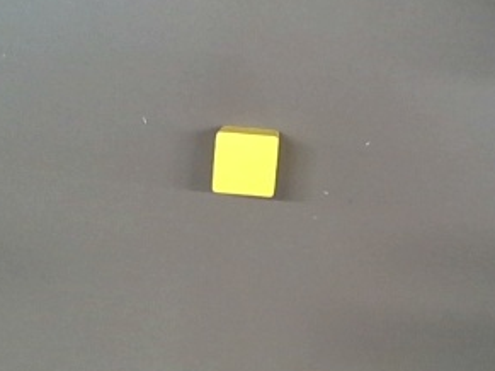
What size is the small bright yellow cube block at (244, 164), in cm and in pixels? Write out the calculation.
True size ≈ 5.4 cm
Edge pixels: (242, 195), (248, 127)
Size in pixels = √((248 - 242)² + (195 - 127)²) = 68 px
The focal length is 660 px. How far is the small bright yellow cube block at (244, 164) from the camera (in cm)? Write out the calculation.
Distance from the camera = focal length × true size / size in pixels = 660 × 5.4 / 68 = 52.4 cm
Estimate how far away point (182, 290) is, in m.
0.592
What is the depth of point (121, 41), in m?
0.553
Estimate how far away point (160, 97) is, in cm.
56.1
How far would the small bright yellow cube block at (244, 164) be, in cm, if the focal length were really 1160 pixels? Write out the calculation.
Distance from the camera = focal length × true size / size in pixels = 1160 × 5.4 / 68 = 92.1 cm
